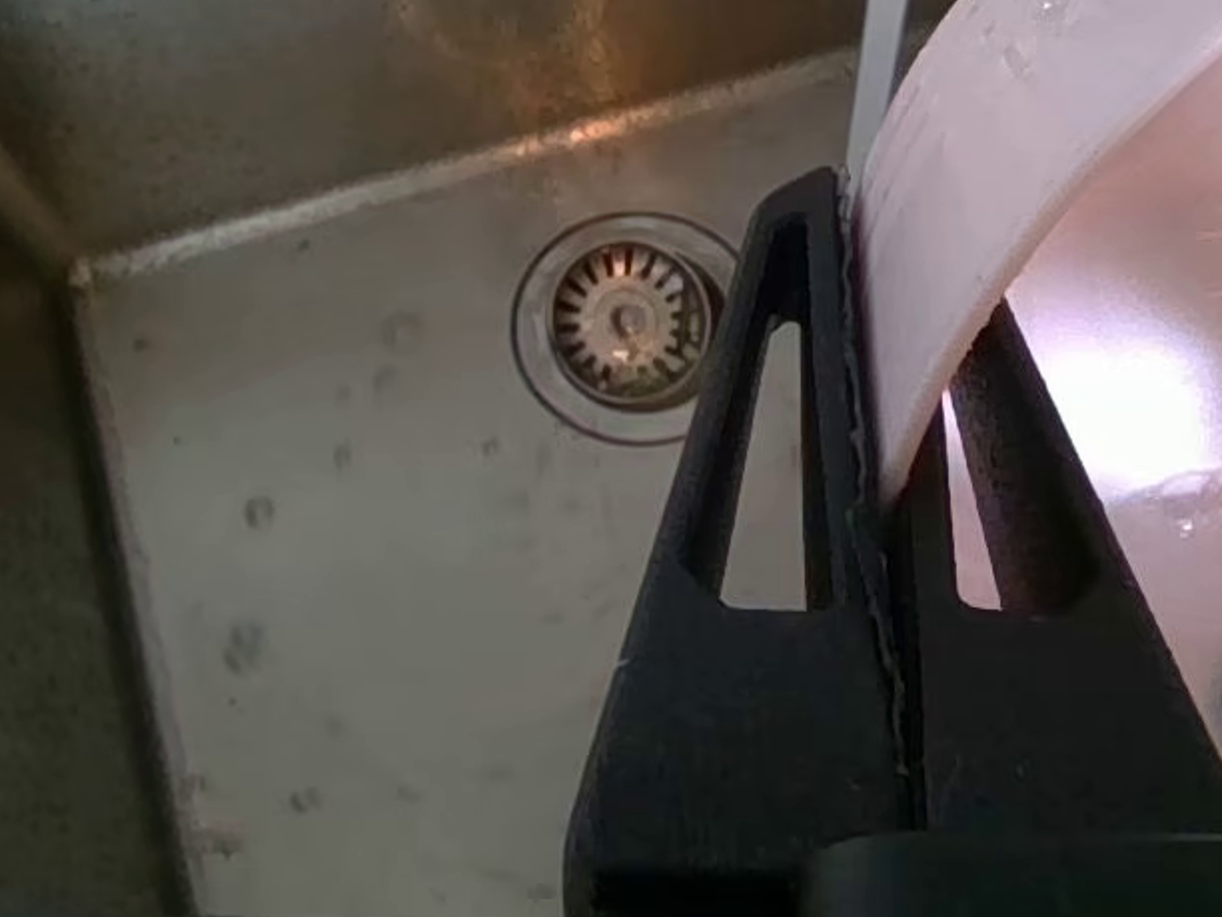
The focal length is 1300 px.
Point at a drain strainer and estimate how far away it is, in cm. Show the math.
Position in the image: (623, 286)
Endpoints: (581, 430), (645, 214)
Size in pixels = sqrt((645 - 581)^2 + (430 - 214)^2) = 225 px
Actual size ≈ 10.3 cm
Distance from the camera = focal length * actual size / size in pixels = 1300 * 10.3 / 225 = 59.5 cm
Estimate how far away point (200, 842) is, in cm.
47.7
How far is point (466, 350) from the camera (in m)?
0.575
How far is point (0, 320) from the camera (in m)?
0.468
